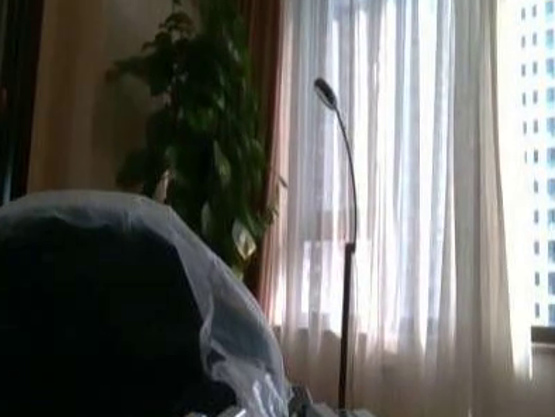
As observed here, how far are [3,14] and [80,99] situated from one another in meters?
0.655

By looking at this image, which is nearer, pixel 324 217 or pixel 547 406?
pixel 547 406

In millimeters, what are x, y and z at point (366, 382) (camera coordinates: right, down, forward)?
(436, 645, 2253)

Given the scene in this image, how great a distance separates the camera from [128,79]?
231.8 centimetres

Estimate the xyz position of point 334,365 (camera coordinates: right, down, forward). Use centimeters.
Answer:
(29.0, 61.3, 236.3)

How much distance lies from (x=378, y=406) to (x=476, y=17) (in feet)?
4.793

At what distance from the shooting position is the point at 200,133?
6.498 feet

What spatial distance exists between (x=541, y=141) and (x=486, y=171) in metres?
0.335

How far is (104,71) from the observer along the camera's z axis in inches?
86.78

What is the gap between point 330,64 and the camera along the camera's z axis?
2682 mm

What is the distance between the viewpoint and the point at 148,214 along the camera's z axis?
0.712 ft

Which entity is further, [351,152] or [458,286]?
[351,152]

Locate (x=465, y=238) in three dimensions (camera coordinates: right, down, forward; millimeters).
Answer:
(842, 107, 2133)

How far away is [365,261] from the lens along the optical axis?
7.814 feet

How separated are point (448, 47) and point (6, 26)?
2245 mm

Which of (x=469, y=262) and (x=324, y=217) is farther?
(x=324, y=217)

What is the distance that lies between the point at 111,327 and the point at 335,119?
2.465m

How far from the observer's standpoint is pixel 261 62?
2.796 metres

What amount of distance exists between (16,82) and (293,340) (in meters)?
1.772

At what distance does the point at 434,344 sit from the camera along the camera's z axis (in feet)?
6.927

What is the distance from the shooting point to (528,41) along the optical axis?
2.357 m
